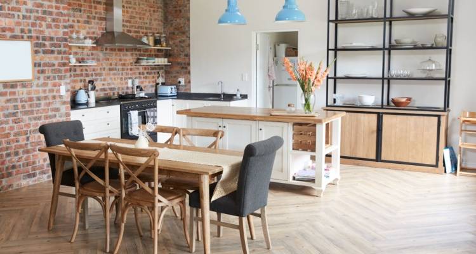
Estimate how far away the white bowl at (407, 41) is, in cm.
684.0
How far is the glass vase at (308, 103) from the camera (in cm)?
552.0
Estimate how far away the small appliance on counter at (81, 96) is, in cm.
714.5
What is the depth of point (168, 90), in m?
8.680
